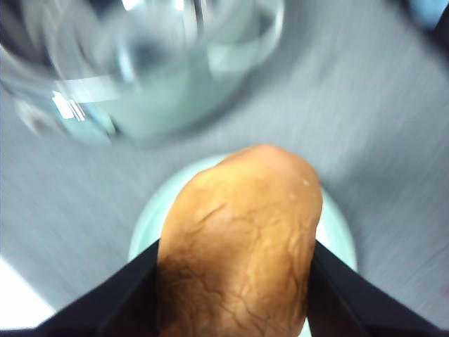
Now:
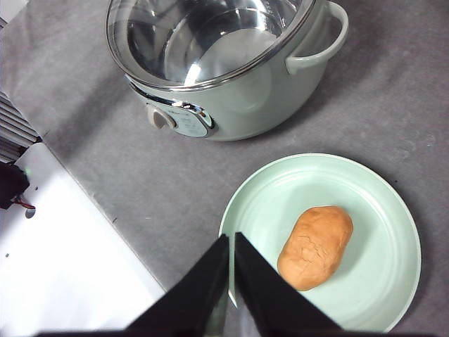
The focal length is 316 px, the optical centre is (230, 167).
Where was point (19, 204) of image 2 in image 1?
out of view
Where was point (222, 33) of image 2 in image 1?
out of view
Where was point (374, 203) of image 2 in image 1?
hidden
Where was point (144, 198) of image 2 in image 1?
[30, 208]
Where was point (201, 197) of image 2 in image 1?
[107, 206]
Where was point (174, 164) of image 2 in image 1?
[70, 164]
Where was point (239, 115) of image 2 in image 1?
[152, 114]
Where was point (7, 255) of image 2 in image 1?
out of view
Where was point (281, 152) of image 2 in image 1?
[203, 152]
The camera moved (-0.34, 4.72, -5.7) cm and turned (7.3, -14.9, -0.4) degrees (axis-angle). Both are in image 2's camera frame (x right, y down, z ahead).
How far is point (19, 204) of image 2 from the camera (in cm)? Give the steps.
In image 1: out of view, so can't triangulate
Estimated depth ≈ 50.1 cm
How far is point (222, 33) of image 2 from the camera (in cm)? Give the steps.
In image 1: out of view, so can't triangulate
Estimated depth ≈ 46.5 cm
